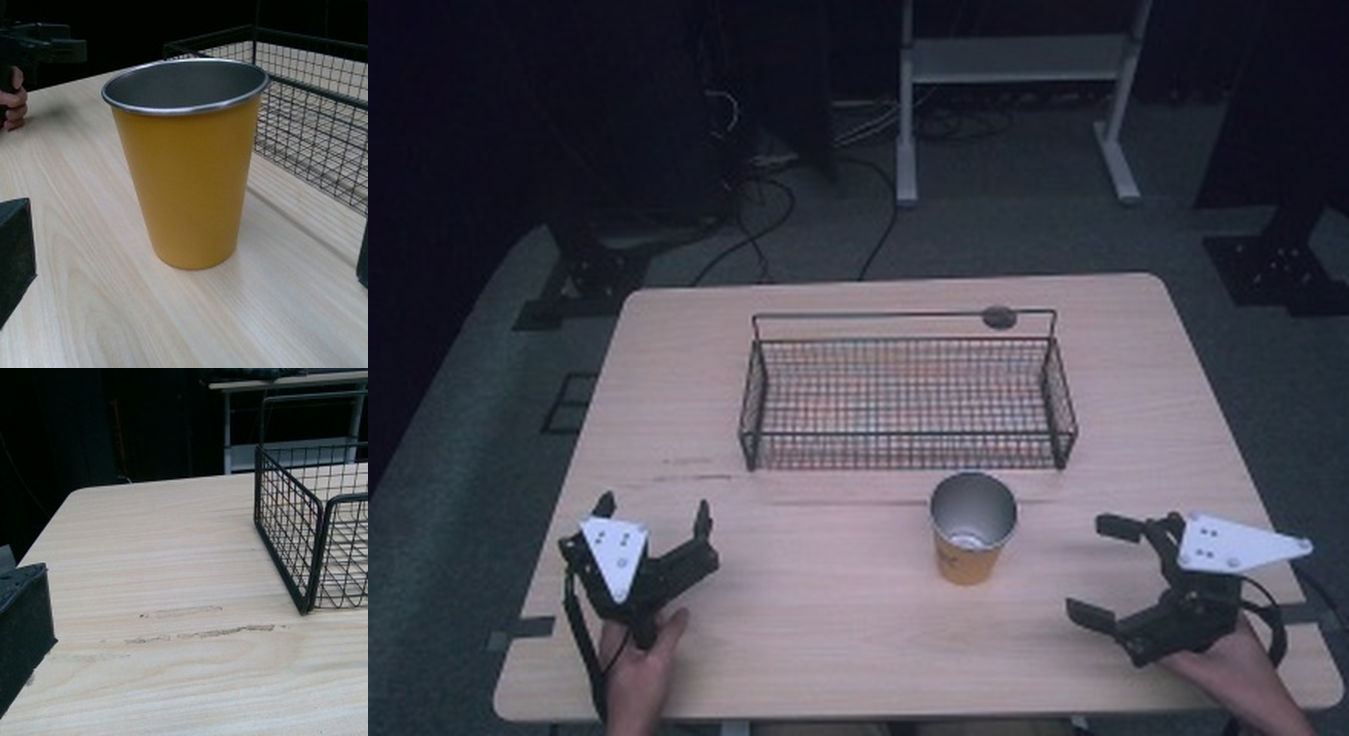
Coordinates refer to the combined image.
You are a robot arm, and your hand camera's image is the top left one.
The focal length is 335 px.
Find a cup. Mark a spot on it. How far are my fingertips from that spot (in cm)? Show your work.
Where the fingertips would meet: pixel (188, 203), depth ~ 11.2 cm
Cup: pixel (187, 161), depth ~ 15.7 cm
Forward = object depth - fingertip depth = 15.7 - 11.2 = 4.5 cm
Right of the fingertips ~ 0.3 cm
Down from the fingertips ~ -1.7 cm
Straight-line distance = sqrt(forward**2 + right**2 + down**2) = sqrt(4.5**2 + 0.3**2 + (-1.7)**2) = 4.8 cm
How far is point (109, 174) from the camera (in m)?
0.320
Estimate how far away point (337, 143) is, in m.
0.323
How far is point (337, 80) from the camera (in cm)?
47.5
